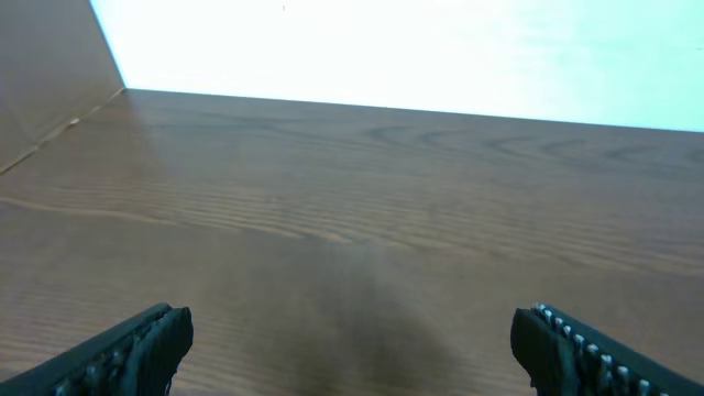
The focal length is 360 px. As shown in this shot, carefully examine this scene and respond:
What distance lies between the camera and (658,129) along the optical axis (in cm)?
64.9

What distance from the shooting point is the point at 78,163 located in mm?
532

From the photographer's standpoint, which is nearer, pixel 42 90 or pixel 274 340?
pixel 274 340

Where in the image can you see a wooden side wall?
(50,76)

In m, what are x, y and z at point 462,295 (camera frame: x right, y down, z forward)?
(0.114, 0.102, 0.377)

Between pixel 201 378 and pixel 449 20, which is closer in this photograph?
pixel 201 378

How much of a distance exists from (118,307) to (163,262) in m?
0.062

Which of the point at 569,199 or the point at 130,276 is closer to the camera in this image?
the point at 130,276

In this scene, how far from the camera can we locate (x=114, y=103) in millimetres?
673

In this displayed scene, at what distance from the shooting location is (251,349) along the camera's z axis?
328 millimetres

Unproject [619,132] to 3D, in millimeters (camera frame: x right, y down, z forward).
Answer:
(477, -119, 636)

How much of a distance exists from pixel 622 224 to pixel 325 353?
0.413m

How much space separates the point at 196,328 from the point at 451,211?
0.326 metres

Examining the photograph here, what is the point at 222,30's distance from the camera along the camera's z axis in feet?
2.056

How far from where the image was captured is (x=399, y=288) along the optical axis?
381mm

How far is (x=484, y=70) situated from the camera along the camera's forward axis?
0.620 m

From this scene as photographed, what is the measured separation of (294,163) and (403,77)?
0.866 feet

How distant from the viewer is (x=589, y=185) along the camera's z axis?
1.708 ft
